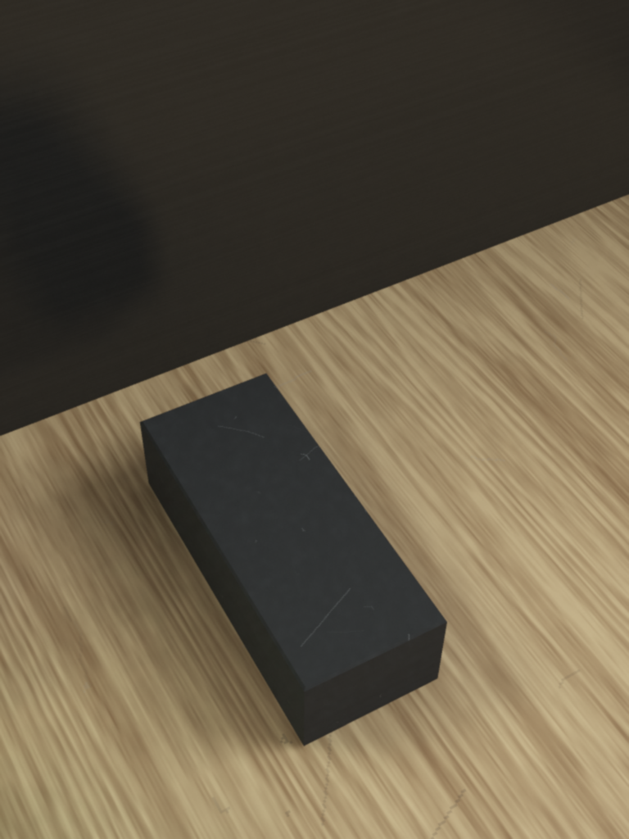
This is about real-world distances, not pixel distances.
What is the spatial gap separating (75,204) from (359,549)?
0.117 m

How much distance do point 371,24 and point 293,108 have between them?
0.100 feet

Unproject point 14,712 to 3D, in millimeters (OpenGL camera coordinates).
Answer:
(-75, -73, -304)

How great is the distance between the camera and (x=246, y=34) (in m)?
0.313

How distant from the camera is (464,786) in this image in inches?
11.51

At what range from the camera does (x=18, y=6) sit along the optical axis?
0.276 m

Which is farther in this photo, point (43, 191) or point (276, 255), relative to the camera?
point (276, 255)

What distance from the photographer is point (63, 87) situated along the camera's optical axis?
29.6cm

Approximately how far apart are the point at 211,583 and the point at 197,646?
0.017 metres

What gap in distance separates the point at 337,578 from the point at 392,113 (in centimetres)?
14.2

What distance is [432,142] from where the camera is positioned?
0.374 meters

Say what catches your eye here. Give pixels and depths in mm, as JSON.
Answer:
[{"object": "block", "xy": [292, 557], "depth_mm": 302}]

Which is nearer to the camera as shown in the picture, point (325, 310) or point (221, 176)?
point (221, 176)

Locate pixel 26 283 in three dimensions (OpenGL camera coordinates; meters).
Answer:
(-0.078, 0.037, -0.330)

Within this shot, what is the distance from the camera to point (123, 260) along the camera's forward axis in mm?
343

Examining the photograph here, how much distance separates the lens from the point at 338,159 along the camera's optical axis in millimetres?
359

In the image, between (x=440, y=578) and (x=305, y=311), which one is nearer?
(x=440, y=578)

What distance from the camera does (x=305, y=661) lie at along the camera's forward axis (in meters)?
0.283
